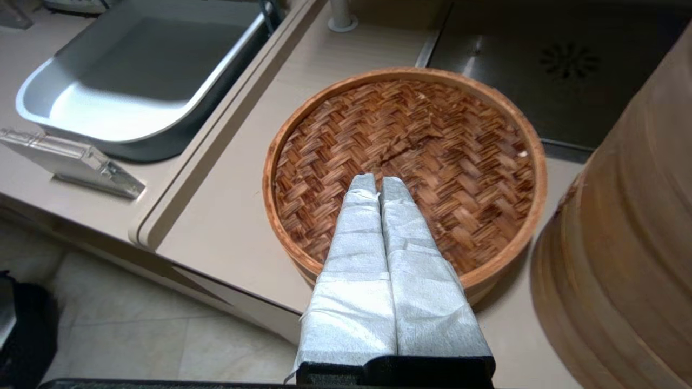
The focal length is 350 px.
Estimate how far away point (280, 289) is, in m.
0.405
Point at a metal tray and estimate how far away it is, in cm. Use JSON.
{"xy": [134, 81], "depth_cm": 65.5}
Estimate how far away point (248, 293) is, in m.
0.413
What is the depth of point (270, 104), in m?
0.567
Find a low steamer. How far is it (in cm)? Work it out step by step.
Location: (459, 140)
Edge pixels: (264, 163), (545, 200)
Size in the image = √((545 - 264)² + (200 - 163)²) = 283 px
Physical size ≈ 26.8 cm
Depth = focal length · physical size / size in the image = 350 · 26.8 / 283 = 33.1 cm
